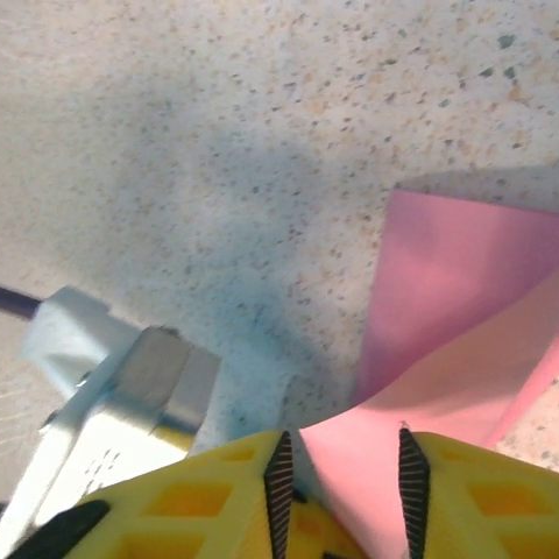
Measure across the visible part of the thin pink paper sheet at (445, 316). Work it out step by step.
True span ≈ 6.4 cm
Edge pixels: (380, 260), (537, 396)
Span in the image = √((537 - 380)² + (396 - 260)²) = 208 px
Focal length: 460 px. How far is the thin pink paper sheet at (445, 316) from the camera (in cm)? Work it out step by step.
Depth = focal length × true span / span in the image = 460 × 6.4 / 208 = 14.2 cm
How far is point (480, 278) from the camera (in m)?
0.14
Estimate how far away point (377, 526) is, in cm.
16.4
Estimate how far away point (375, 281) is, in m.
0.16
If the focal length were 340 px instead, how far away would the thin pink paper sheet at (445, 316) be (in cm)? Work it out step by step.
Depth = focal length × true span / span in the image = 340 × 6.4 / 208 = 10.5 cm
